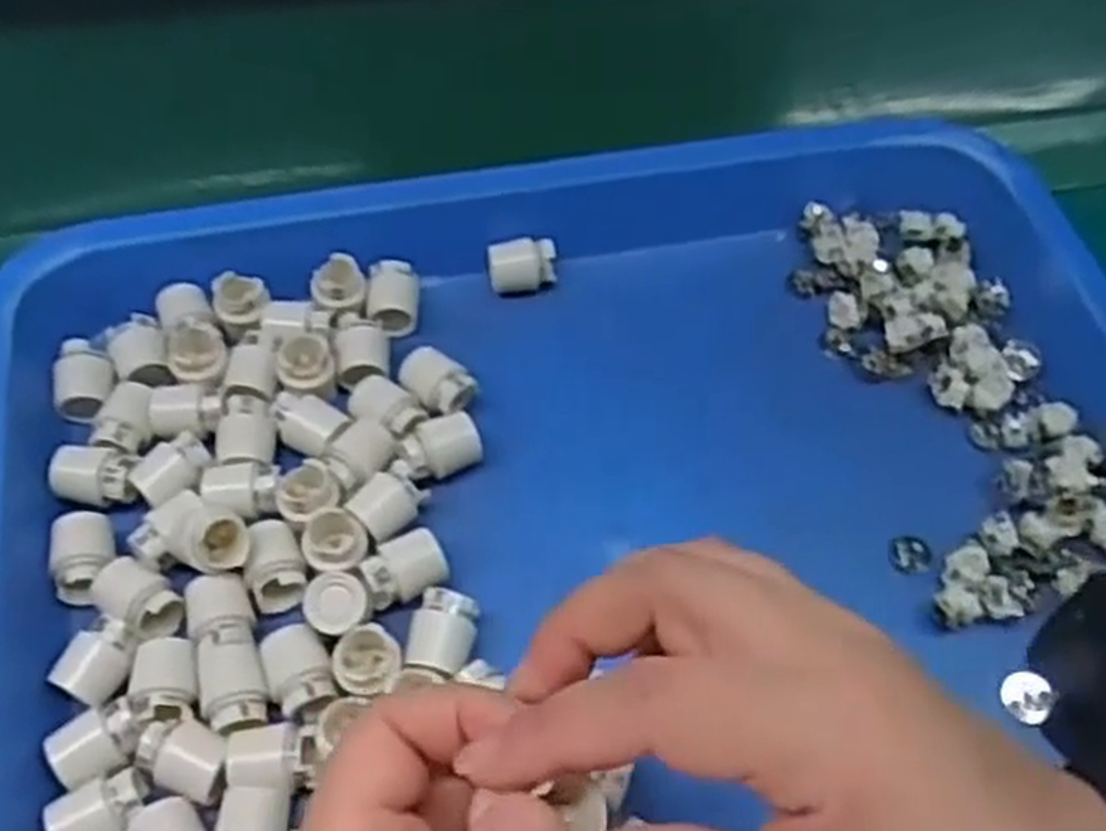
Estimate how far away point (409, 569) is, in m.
0.367
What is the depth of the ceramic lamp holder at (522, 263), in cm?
46.2
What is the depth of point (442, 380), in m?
0.411
